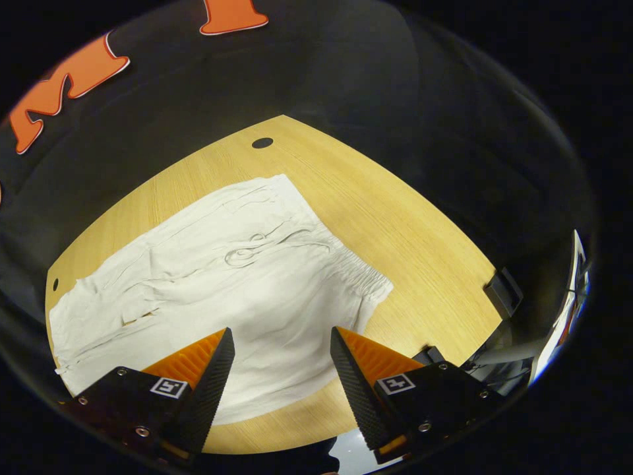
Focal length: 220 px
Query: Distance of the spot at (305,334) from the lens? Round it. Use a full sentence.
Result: Seen from the camera, the spot at (305,334) lies at a depth of 21 cm.
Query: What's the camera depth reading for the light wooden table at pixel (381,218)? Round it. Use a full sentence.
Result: The camera sees the light wooden table at pixel (381,218) at a depth of 32 cm.
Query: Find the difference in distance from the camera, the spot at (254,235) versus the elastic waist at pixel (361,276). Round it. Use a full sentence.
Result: Along the optical axis, the spot at (254,235) is offset behind the elastic waist at pixel (361,276) by 4 cm.
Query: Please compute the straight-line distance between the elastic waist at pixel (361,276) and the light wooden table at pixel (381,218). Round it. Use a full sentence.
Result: The light wooden table at pixel (381,218) lies at a distance from the elastic waist at pixel (361,276) of about 12 cm.
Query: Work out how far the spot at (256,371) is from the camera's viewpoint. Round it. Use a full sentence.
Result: The depth of the spot at (256,371) is 18 cm.
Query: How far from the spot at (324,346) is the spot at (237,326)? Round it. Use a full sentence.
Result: distance from the spot at (237,326) to the spot at (324,346) is roughly 11 cm
